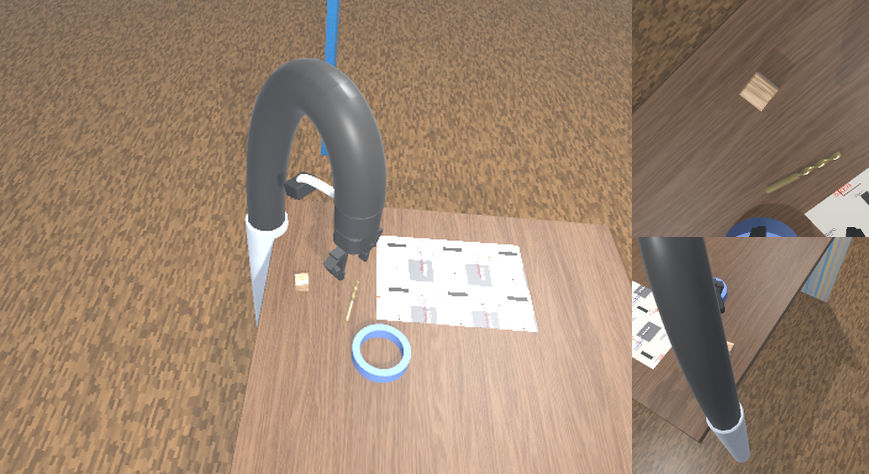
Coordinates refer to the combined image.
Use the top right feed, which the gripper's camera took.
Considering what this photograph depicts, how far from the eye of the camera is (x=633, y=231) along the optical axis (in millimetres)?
284

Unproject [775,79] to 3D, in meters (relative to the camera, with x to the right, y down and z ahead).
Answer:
(0.027, -0.039, 0.216)

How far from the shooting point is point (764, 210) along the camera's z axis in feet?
0.83

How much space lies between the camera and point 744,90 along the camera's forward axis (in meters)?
0.20

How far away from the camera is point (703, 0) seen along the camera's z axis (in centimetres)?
101.4

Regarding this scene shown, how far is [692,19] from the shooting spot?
1.04m

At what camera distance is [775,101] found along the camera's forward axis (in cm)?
22.1

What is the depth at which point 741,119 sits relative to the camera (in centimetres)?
23.1

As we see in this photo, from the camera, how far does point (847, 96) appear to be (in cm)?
20.8

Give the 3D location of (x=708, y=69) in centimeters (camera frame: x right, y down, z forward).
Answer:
(-3.9, -4.9, 22.4)

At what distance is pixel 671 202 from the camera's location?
0.27m
